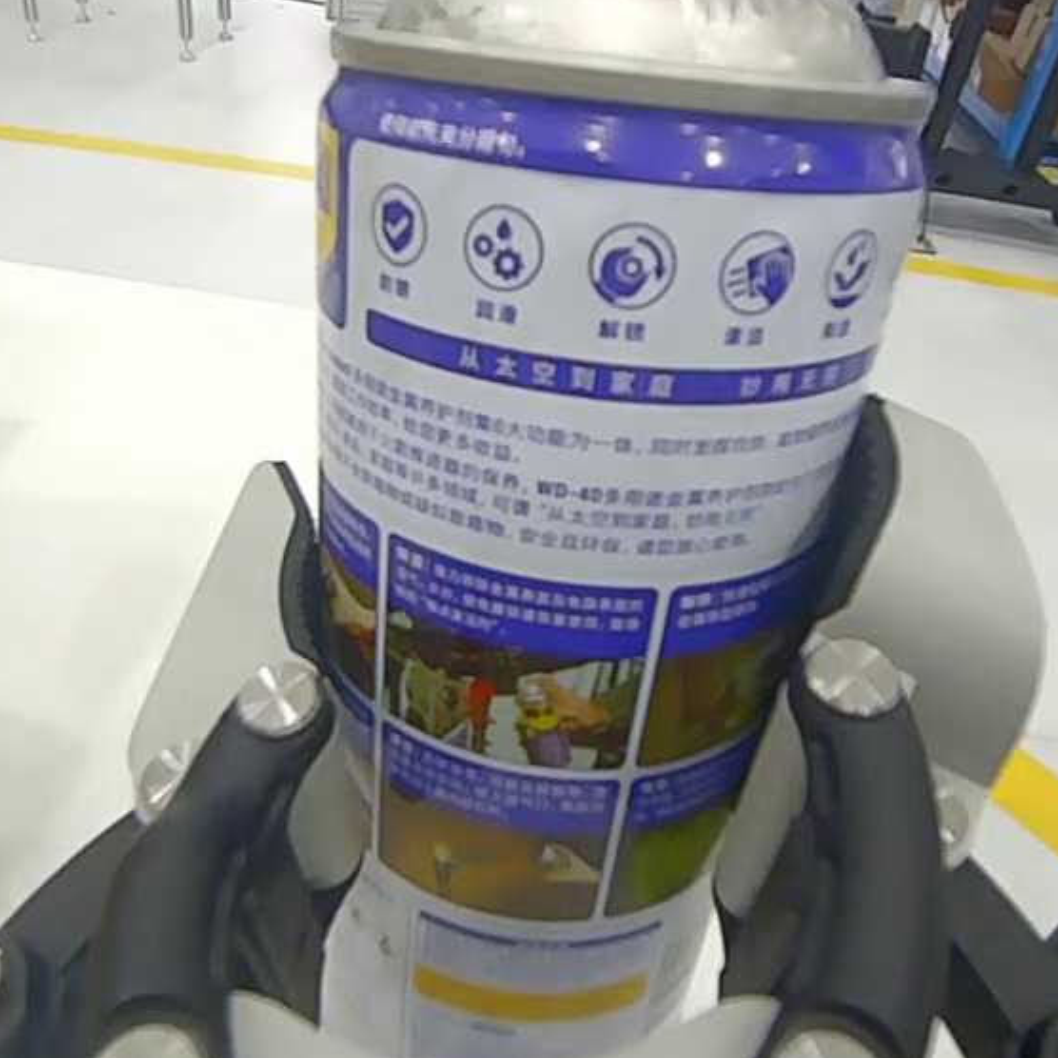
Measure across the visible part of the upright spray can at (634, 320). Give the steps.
Physical size ≈ 5.4 cm
Edges: (318, 320), (885, 320)
Apparent size = 885 - 318 = 567 px
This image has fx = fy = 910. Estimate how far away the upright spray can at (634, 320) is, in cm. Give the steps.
Depth = focal length · physical size / apparent size = 910 · 5.4 / 567 = 8.7 cm
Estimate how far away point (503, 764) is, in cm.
9.5
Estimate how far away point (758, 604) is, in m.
0.09
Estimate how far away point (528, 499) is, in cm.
8.2
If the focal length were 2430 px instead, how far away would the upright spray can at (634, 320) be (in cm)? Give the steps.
Depth = focal length · physical size / apparent size = 2430 · 5.4 / 567 = 23.1 cm
